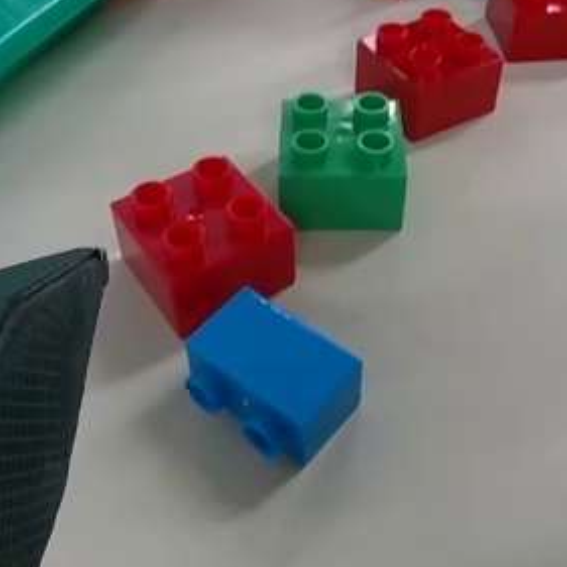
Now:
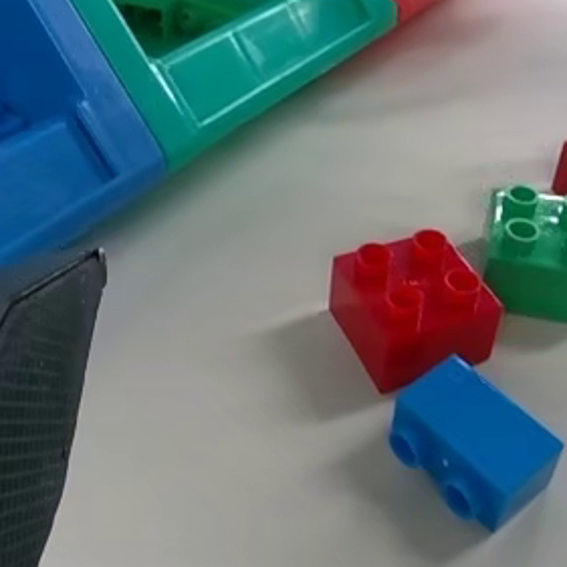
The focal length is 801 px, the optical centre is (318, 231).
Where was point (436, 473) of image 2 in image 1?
[240, 413]
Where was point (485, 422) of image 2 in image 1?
[278, 353]
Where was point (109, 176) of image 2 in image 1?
out of view
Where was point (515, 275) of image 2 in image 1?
[308, 190]
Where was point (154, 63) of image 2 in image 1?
out of view
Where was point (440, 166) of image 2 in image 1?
[236, 84]
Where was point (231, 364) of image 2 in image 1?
hidden
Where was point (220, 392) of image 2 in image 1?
hidden
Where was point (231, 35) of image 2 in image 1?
out of view
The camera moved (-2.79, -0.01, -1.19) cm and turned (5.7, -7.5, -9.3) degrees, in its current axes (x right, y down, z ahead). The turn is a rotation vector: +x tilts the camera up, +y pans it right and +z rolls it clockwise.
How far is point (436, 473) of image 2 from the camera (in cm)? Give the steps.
Match in image 1: (240, 413)
Lens distortion: small
With the camera's turn undone = (240, 413) rotated by (-5.7, 7.5, 9.3) degrees = (309, 490)
Shift in x = 309 − 436 = -127 px
Pixels from centre = 309 − 318 = -9 px
Depth = (focal length × move right − pixels from centre × move ahead) ÷ shift = (801 × (-2.79) − (-9) × (-1.19)) ÷ (-127) = (-2234.79 − 10.71) ÷ (-127) = -2245.5 ÷ (-127) = 17.7 cm
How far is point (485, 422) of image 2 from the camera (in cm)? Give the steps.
Match in image 1: (278, 353)
Lens distortion: small
With the camera's turn undone = (278, 353) rotated by (-5.7, 7.5, 9.3) degrees = (357, 436)
Shift in x = 357 − 485 = -128 px
Pixels from centre = 357 − 318 = 39 px
Depth = (focal length × move right − pixels from centre × move ahead) ÷ shift = (801 × (-2.79) − 39 × (-1.19)) ÷ (-128) = (-2234.79 − (-46.41)) ÷ (-128) = -2188.38 ÷ (-128) = 17.1 cm
